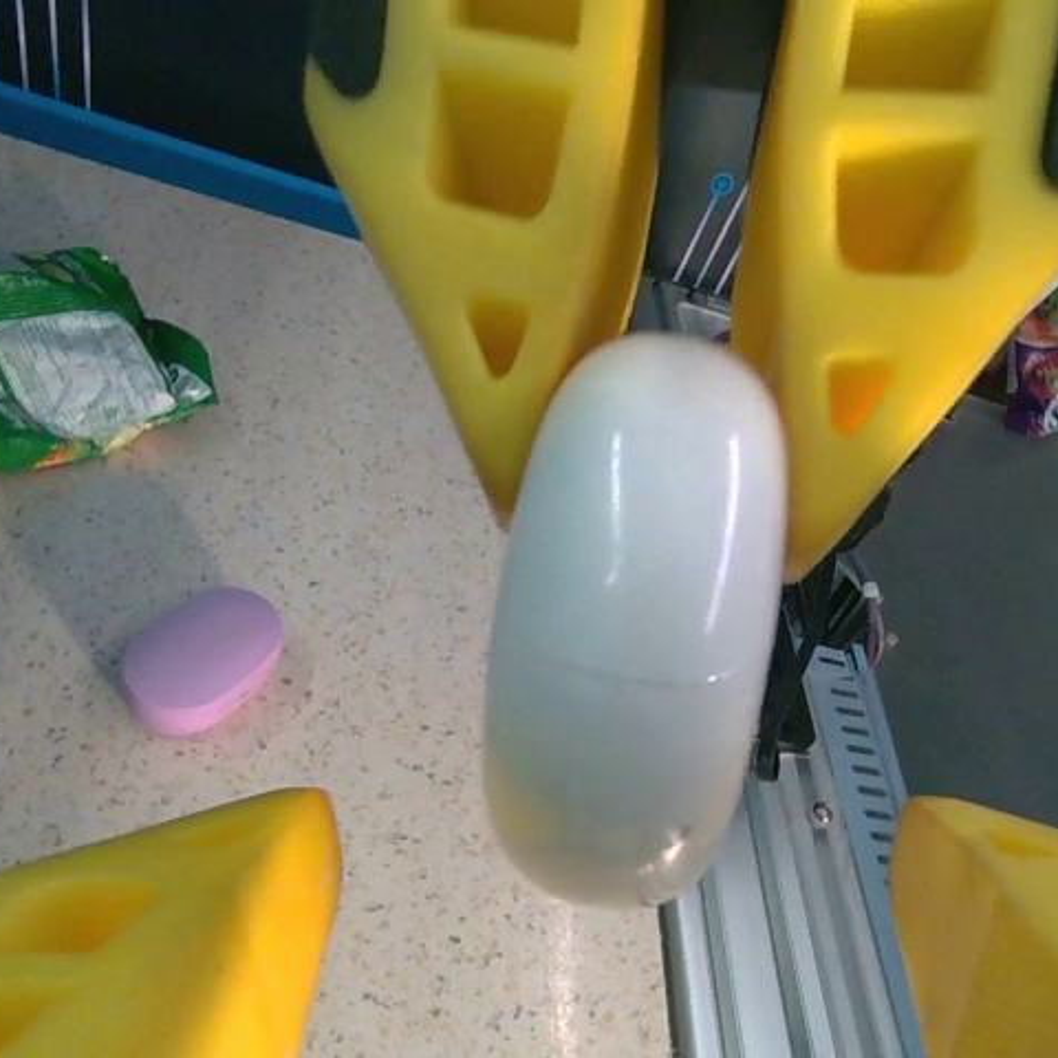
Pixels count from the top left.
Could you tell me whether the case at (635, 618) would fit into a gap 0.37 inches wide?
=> no
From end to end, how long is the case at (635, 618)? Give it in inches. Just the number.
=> 1.7
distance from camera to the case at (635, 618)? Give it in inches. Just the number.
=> 2.3
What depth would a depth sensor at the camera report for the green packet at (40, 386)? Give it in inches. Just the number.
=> 14.3
